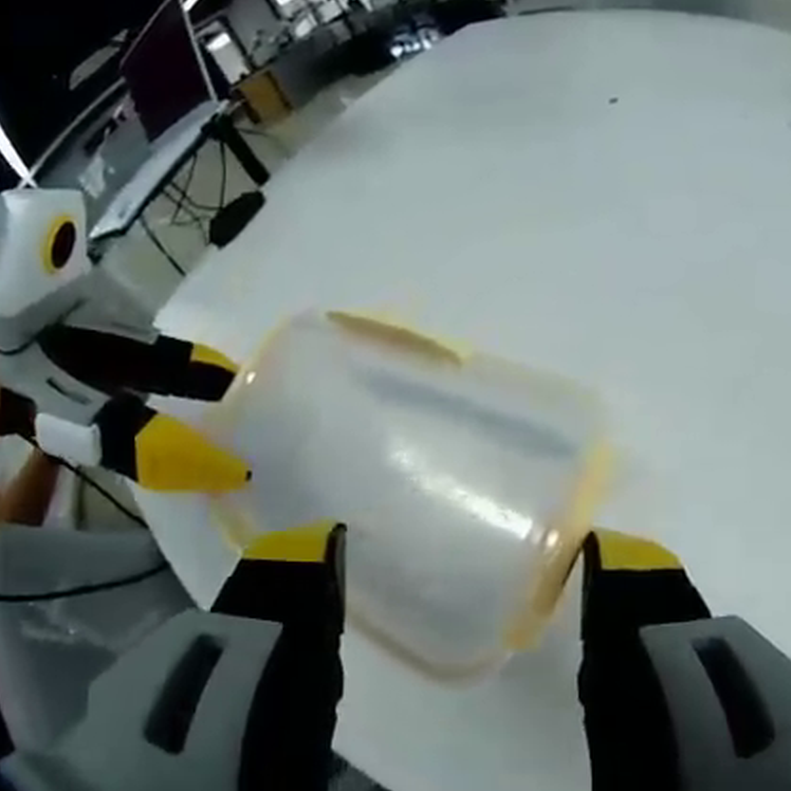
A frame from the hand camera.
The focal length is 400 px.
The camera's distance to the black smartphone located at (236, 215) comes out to 47cm.
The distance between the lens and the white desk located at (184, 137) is 47cm.
